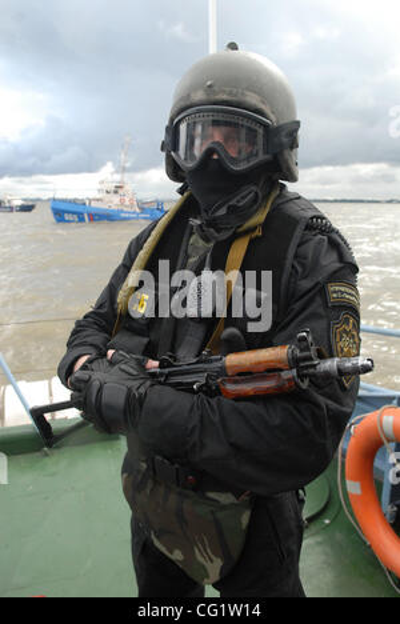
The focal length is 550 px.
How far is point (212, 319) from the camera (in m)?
1.193
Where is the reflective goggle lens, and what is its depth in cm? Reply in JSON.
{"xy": [220, 138], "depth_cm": 117.9}
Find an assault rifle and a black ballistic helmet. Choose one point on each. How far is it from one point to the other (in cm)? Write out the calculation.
Assault rifle: at (239, 375), depth: about 106.6 cm
Black ballistic helmet: at (235, 110), depth: about 117.2 cm
Difference across the image: about 55.4 cm
Depth difference = 117.2 - 106.6 = 10.6 cm
Distance = sqrt(difference across the image^2 + depth difference^2) = sqrt(55.4^2 + 10.6^2) = 56.4 cm
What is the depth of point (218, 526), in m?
1.142
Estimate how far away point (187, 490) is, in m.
1.175
